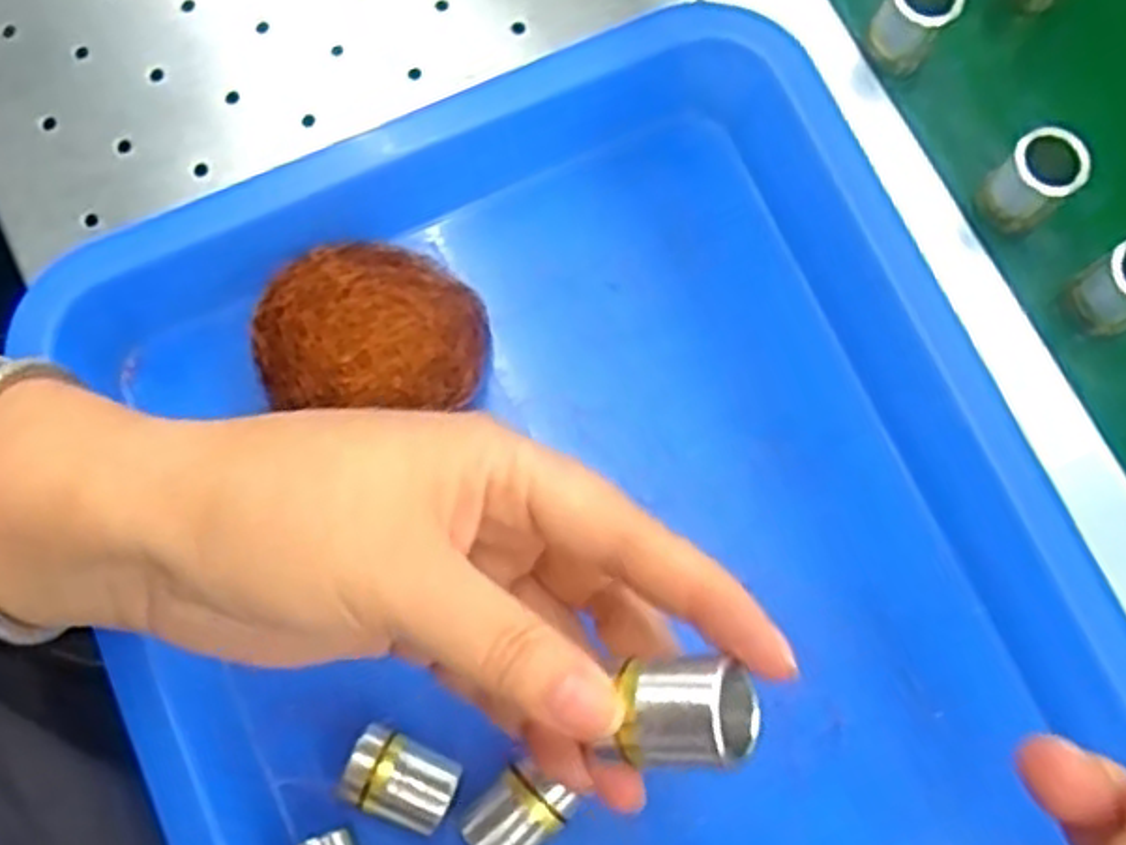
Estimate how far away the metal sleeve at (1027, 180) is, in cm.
34.1
